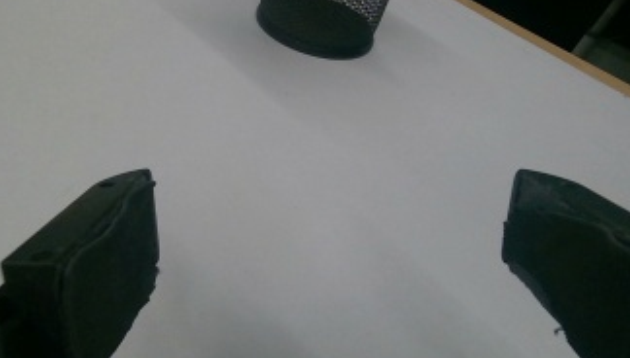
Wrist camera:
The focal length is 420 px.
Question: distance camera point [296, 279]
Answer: about 150 mm

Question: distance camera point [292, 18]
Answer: about 255 mm

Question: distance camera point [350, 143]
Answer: about 212 mm

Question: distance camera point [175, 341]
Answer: about 124 mm

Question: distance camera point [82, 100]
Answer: about 183 mm

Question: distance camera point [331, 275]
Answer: about 155 mm

